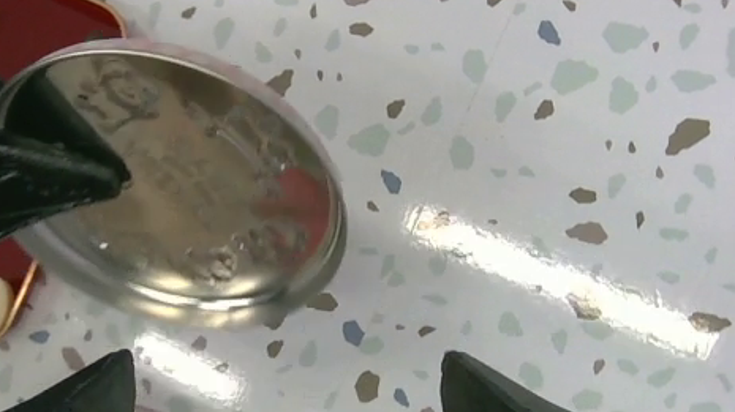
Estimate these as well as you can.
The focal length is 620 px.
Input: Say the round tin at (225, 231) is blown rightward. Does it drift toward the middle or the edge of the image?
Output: the middle
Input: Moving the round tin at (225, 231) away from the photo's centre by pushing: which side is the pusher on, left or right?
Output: right
